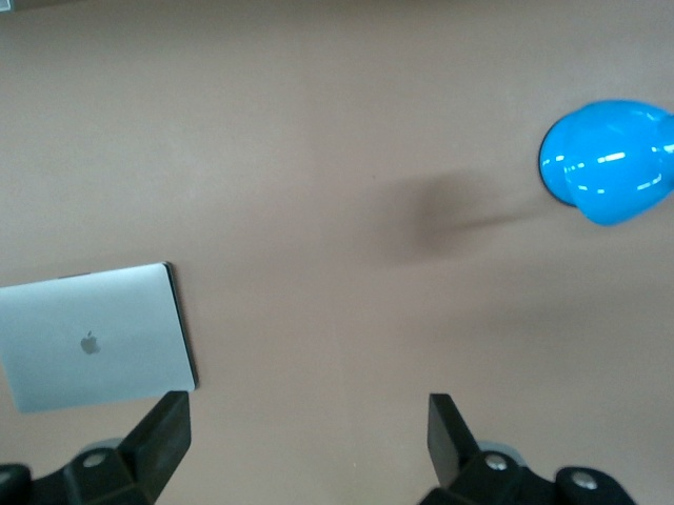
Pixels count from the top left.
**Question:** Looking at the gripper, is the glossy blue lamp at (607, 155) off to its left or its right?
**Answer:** Right.

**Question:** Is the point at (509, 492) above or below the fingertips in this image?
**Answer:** Below.

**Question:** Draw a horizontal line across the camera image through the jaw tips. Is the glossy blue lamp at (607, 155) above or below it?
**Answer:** Above.

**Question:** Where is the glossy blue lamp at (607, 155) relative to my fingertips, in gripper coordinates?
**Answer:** 25.0 centimetres right, then 12.4 centimetres up, then 20.8 centimetres forward.

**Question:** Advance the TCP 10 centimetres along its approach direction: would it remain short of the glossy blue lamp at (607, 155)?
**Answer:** Yes.

